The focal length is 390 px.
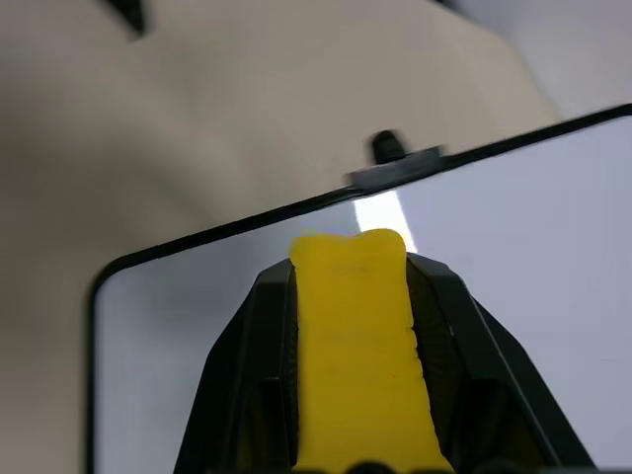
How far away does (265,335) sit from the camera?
2.73 inches

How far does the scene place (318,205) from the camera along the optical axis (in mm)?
126

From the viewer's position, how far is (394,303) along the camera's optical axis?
0.087 m

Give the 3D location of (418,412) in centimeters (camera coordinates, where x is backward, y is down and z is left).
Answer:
(-7.4, 3.4, -2.1)

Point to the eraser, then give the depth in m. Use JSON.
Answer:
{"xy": [357, 345], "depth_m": 0.081}

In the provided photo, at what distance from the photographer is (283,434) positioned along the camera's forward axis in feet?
0.215

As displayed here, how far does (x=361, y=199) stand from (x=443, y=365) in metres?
0.062

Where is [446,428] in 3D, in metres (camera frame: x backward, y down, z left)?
(-0.067, 0.033, -0.024)

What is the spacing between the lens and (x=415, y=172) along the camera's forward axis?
12.1 centimetres

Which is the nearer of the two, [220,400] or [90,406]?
[220,400]

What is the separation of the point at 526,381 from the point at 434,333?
17 mm

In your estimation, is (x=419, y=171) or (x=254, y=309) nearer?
(x=254, y=309)

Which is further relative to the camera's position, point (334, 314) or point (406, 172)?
point (406, 172)

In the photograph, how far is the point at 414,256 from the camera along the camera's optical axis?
9.8 cm

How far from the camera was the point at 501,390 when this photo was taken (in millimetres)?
61

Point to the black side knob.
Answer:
(391, 147)

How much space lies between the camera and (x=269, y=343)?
68mm
